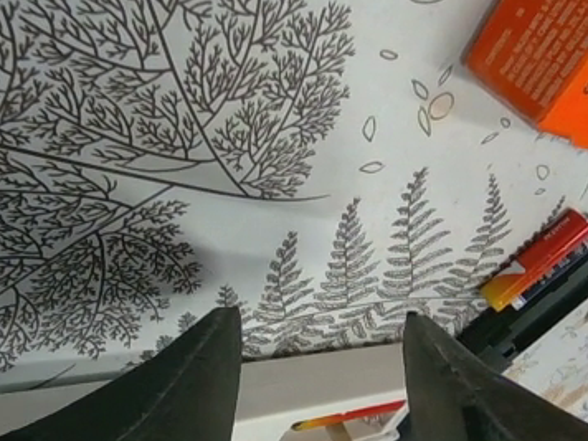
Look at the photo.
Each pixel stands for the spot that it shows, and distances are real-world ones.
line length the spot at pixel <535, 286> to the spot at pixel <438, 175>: 82 mm
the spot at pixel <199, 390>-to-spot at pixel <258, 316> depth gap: 74 mm
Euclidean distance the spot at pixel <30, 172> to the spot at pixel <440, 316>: 154 mm
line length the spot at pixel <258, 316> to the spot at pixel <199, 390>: 74 mm
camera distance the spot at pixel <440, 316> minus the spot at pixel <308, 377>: 38 mm
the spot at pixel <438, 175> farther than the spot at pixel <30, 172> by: 55 mm
